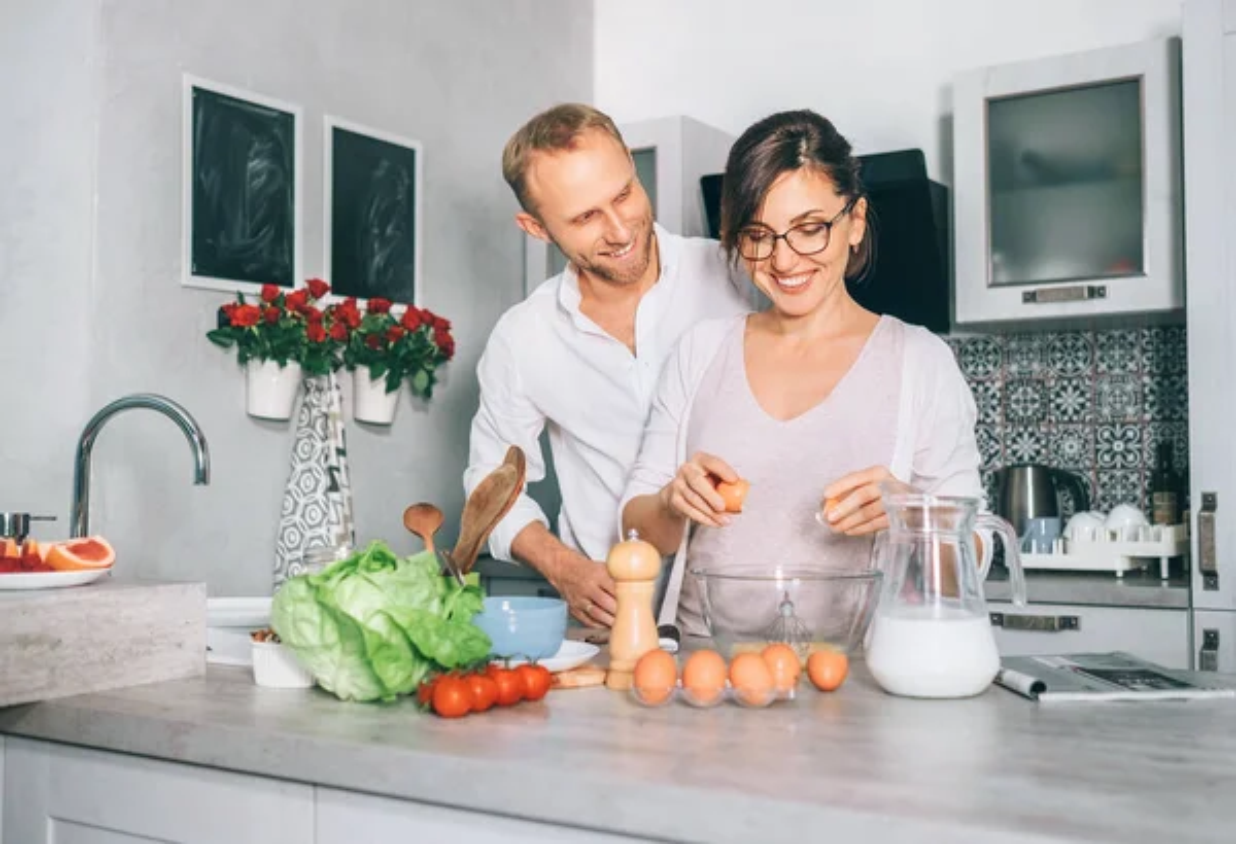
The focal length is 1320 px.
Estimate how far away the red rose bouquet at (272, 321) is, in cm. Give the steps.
Edge pixels: (219, 308), (354, 327)
Physical span ≈ 27.6 cm
Span in pixels = √((354 - 219)² + (327 - 308)²) = 136 px
Depth = focal length · physical span / span in pixels = 1320 · 27.6 / 136 = 267.9 cm
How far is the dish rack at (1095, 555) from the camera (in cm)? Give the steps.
Edge pixels: (1022, 557), (1187, 551)
Physical span ≈ 34.7 cm
Span in pixels = √((1187 - 1022)² + (557 - 551)²) = 165 px
Depth = focal length · physical span / span in pixels = 1320 · 34.7 / 165 = 277.6 cm
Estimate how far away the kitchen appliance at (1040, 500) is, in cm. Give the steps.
Edge pixels: (995, 499), (1090, 499)
Physical span ≈ 22.0 cm
Span in pixels = 1090 - 995 = 95 px
Depth = focal length · physical span / span in pixels = 1320 · 22.0 / 95 = 305.7 cm
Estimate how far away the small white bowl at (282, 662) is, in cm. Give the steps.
Edge pixels: (252, 675), (311, 675)
Physical span ≈ 6.2 cm
Span in pixels = 311 - 252 = 59 px
Depth = focal length · physical span / span in pixels = 1320 · 6.2 / 59 = 138.7 cm
